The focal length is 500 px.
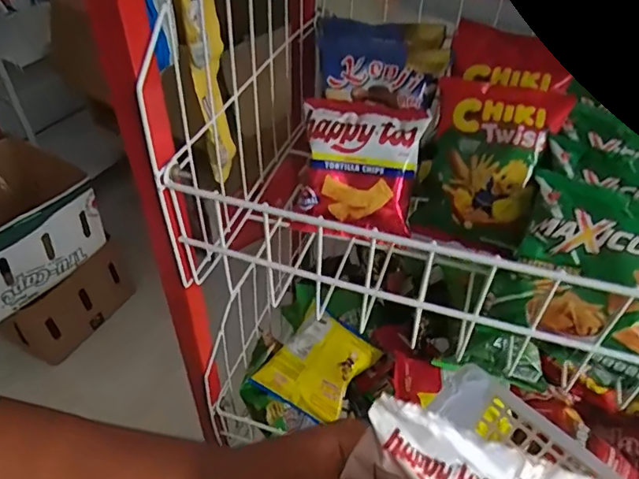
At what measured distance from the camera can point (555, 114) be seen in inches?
18.17

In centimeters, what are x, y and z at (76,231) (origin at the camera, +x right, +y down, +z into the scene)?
(-54.8, -1.9, 112.1)

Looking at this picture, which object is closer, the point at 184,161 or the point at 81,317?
the point at 184,161

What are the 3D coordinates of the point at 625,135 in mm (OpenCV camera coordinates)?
(292, -100, 475)

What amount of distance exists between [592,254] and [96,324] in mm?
1224

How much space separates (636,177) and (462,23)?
25.6 centimetres

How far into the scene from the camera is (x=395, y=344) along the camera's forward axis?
727 millimetres

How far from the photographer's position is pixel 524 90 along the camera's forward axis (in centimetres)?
48.4

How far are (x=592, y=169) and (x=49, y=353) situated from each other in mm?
1257

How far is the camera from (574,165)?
449 millimetres

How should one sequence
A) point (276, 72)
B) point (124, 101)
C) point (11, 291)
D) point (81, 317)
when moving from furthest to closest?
point (81, 317)
point (11, 291)
point (276, 72)
point (124, 101)

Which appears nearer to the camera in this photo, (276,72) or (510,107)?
(510,107)

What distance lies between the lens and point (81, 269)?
3.855 feet

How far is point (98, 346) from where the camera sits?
1311mm

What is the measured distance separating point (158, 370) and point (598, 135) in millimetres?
1249

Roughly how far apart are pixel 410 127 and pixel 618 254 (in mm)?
214

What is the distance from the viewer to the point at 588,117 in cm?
48.6

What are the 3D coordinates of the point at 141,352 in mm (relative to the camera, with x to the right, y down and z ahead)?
(-487, 309, 1362)

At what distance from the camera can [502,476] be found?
0.651 feet

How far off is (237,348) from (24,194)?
98.9 cm

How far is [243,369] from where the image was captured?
662 mm

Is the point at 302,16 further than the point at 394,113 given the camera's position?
Yes

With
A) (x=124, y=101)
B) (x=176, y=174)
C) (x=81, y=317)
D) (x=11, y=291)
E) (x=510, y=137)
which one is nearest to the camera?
(x=124, y=101)
